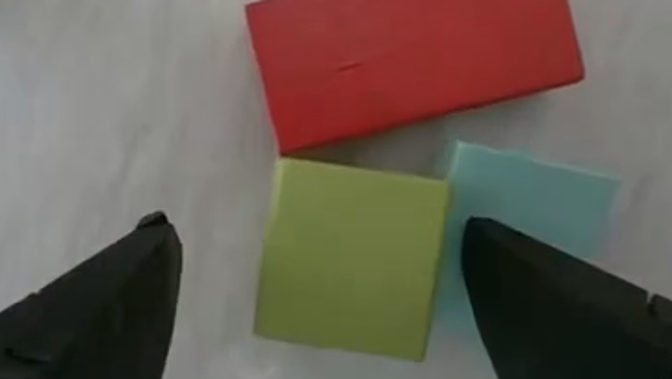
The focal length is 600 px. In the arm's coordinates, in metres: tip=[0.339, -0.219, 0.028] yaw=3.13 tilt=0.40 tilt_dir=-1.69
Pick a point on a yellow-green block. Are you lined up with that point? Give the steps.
Yellow-green block: pixel (349, 255)
Spot straight below the gripper: (326, 242)
Error right in the image ≈ 0.003 m
Error up in the image ≈ -0.001 m
Image right, in the arm's axes = (cos(yaw), sin(yaw)) = (cos(3.13), sin(3.13)) = (-1.000, 0.012)
Image up, in the arm's axes = (-sin(yaw), cos(yaw)) = (-0.012, -1.000)
Move = error right × image right + error up × image up = 0.003 × (-1.000, 0.012) + (-0.001) × (-0.012, -1.000) = (-0.003, 0.001) m
New position = tip + move = (0.339, -0.219) + (-0.003, 0.001) = (0.336, -0.218) m
Length of the move = √((-0.003)² + 0.001²) = 0.003 m
Lined up (within 0.02 m)? 0.003 < 0.02, so yes
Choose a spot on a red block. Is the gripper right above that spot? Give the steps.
Red block: pixel (416, 34)
Spot straight below the gripper: (326, 242)
Error right in the image ≈ 0.018 m
Error up in the image ≈ 0.039 m
Image right, in the arm's axes = (cos(yaw), sin(yaw)) = (cos(3.13), sin(3.13)) = (-1.000, 0.012)
Image up, in the arm's axes = (-sin(yaw), cos(yaw)) = (-0.012, -1.000)
Move = error right × image right + error up × image up = 0.018 × (-1.000, 0.012) + 0.039 × (-0.012, -1.000) = (-0.018, -0.039) m
New position = tip + move = (0.339, -0.219) + (-0.018, -0.039) = (0.321, -0.258) m
Length of the move = √((-0.018)² + (-0.039)²) = 0.043 m
Lined up (within 0.02 m)? 0.043 ≥ 0.02, so no
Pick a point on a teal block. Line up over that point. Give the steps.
Teal block: pixel (529, 199)
Spot straight below the gripper: (326, 242)
Error right in the image ≈ 0.038 m
Error up in the image ≈ 0.007 m
Image right, in the arm's axes = (cos(yaw), sin(yaw)) = (cos(3.13), sin(3.13)) = (-1.000, 0.012)
Image up, in the arm's axes = (-sin(yaw), cos(yaw)) = (-0.012, -1.000)
Move = error right × image right + error up × image up = 0.038 × (-1.000, 0.012) + 0.007 × (-0.012, -1.000) = (-0.038, -0.007) m
New position = tip + move = (0.339, -0.219) + (-0.038, -0.007) = (0.301, -0.226) m
Length of the move = √((-0.038)² + (-0.007)²) = 0.039 m
Lined up before the move (within 0.02 m)? 0.039 ≥ 0.02, so no
